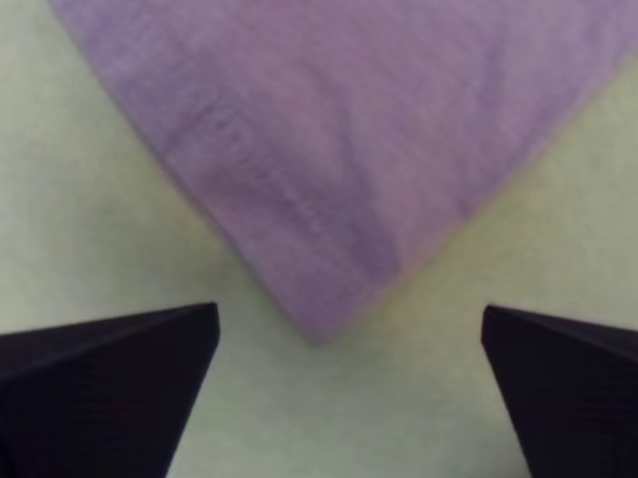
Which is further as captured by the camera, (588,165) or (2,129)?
(588,165)

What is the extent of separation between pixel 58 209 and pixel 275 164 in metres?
0.07

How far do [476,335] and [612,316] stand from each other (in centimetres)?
6.3

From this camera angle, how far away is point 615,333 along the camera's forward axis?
6.8cm

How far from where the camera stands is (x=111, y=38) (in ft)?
0.41

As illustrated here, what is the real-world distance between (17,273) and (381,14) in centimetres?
14.3

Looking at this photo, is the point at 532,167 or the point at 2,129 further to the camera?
the point at 532,167

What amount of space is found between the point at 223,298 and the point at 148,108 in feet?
0.20

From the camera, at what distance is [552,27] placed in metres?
0.14

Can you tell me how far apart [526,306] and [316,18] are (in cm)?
11.9

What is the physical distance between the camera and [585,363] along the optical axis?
67 mm

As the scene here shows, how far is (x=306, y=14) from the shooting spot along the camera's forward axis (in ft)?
0.42

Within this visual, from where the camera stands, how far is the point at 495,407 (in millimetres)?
157

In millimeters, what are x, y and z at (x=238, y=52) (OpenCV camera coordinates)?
(-24, -54, 129)

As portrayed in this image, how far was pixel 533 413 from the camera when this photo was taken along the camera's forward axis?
0.276ft

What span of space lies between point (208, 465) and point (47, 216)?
0.319 feet

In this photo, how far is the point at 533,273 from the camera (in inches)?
5.95

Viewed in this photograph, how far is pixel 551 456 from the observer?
0.08 metres

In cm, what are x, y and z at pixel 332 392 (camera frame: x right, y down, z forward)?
(0.4, 5.0, 14.8)

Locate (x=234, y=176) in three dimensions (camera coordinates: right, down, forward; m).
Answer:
(-0.025, -0.018, 0.134)
